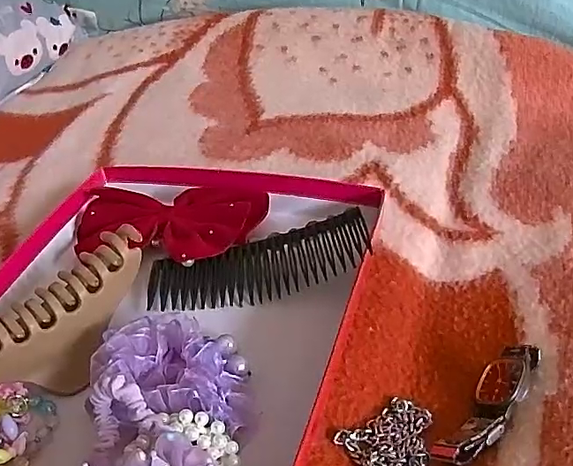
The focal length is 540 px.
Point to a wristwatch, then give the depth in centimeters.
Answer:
(497,401), 24.4 centimeters

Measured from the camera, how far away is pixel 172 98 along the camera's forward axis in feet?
1.72

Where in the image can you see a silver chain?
[387,449]

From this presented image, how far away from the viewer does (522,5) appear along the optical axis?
0.49 meters

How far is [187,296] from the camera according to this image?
1.002 ft

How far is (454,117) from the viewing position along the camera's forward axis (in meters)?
0.47

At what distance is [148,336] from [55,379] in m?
0.06

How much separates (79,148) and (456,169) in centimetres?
33.7

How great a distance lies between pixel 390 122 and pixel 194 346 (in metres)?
0.30

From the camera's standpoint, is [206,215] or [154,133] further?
[154,133]

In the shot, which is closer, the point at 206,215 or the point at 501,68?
the point at 206,215

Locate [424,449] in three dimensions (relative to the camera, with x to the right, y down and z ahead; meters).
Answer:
(0.067, 0.098, 0.236)

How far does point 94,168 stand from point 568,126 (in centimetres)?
42.4

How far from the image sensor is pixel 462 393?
26.3cm

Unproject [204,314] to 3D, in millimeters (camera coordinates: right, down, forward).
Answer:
(-46, 45, 300)

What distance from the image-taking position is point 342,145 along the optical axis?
1.446 feet

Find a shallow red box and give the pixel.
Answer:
(301,413)

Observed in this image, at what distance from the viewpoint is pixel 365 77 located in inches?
20.11

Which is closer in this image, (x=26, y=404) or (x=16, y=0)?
(x=26, y=404)

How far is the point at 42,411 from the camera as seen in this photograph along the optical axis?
241 mm

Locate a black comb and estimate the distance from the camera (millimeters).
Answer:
[263,268], 315 millimeters
